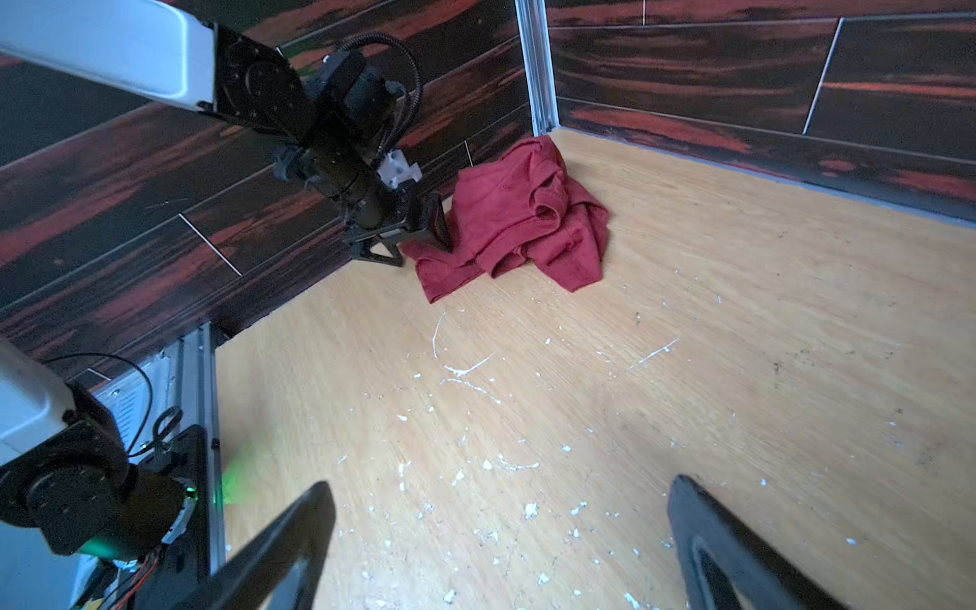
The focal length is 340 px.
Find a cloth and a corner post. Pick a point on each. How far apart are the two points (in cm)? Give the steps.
Cloth: at (517, 222), depth ≈ 42.5 cm
Corner post: at (532, 64), depth ≈ 64.0 cm
Offset in the image plane ≈ 32.4 cm
Depth offset = 64.0 - 42.5 = 21.5 cm
Straight-line distance = √(offset in the image plane² + depth offset²) = √(32.4² + 21.5²) = 38.9 cm
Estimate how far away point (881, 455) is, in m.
0.231
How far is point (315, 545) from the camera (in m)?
0.084
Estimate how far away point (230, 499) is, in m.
0.335
